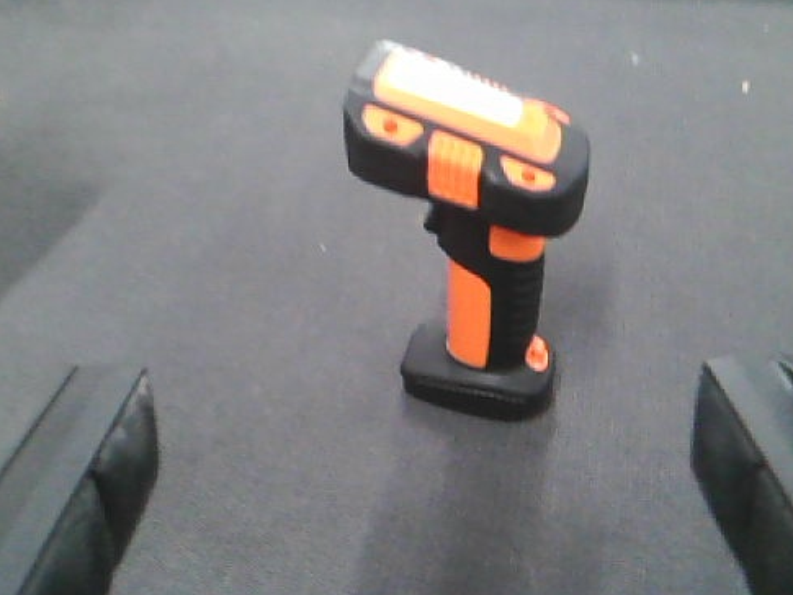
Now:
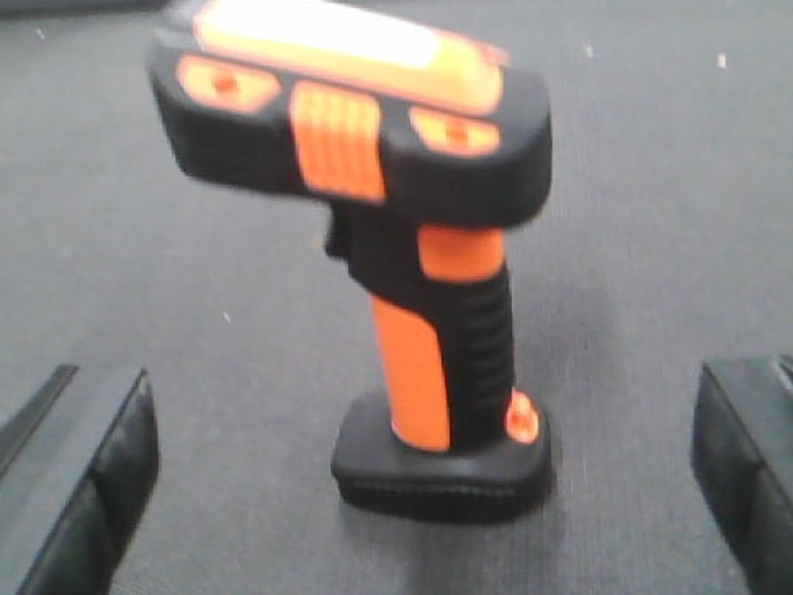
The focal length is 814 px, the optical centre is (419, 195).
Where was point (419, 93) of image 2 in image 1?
[508, 145]
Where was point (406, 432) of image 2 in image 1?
[457, 351]
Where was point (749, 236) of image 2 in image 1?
[731, 243]
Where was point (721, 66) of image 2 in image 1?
[744, 91]
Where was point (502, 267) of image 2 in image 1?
[541, 256]
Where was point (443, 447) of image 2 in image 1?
[481, 365]
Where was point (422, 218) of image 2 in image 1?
[497, 221]
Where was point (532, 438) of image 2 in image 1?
[542, 368]
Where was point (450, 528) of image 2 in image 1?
[477, 419]
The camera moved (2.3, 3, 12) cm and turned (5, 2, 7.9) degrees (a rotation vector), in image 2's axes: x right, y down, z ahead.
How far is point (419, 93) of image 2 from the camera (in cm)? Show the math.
Same point in image 1: (508, 145)
Lens distortion: small
Without the rotation = (508, 145) rotated by (-5, -2, -7.9) degrees = (476, 206)
Parallax in y = 206 - 93 = 113 px
Pixels from centre = 206 - 195 = 11 px
Depth = (focal length · move down - pixels from centre · move ahead) / parallax = (814 · 3 - 11 · 12) / 113 = (2442 - 132) / 113 = 2310 / 113 = 20.4 cm
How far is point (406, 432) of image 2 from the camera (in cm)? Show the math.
Same point in image 1: (457, 351)
Lens distortion: small
Without the rotation = (457, 351) rotated by (-5, -2, -7.9) degrees = (456, 421)
Parallax in x = 456 - 406 = 50 px
Pixels from centre = 456 - 419 = 37 px
Depth = (focal length · move right - pixels from centre · move ahead) / parallax = (814 · 2.3 - 37 · 12) / 50 = (1872.2 - 444) / 50 = 1428.2 / 50 = 28.6 cm
